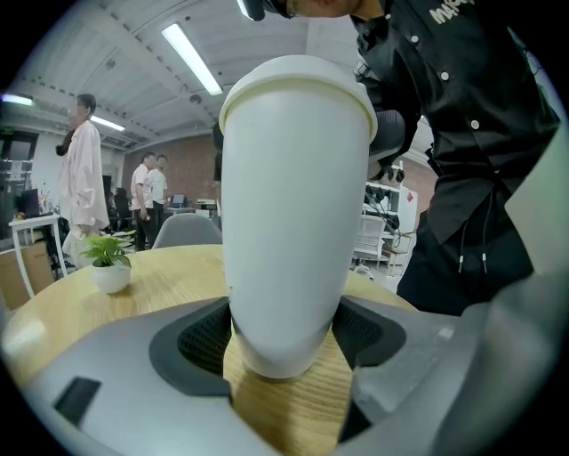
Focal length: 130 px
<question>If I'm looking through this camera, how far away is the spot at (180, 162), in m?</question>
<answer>The spot at (180, 162) sits about 2.711 m away.</answer>
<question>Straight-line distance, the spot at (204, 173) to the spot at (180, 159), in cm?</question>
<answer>Just about 89.9 cm.</answer>
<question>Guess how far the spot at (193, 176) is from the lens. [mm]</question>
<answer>It's roughly 2759 mm from the lens.</answer>
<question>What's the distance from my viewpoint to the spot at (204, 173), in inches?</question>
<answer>I'd estimate 108.3 in.</answer>
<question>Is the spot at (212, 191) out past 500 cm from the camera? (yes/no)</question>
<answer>No</answer>
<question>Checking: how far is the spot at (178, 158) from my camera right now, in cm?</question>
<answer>Roughly 269.9 cm.</answer>
